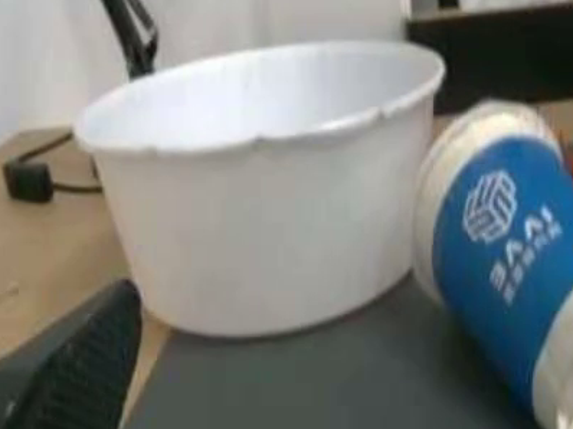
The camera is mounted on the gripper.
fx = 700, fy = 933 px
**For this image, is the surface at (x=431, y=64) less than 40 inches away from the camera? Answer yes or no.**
Yes.

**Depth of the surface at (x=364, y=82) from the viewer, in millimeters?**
About 517 millimeters.

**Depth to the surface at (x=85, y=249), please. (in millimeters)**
About 541 millimeters.

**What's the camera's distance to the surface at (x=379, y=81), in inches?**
About 20.0 inches.

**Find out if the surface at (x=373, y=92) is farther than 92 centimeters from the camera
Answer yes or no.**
No.

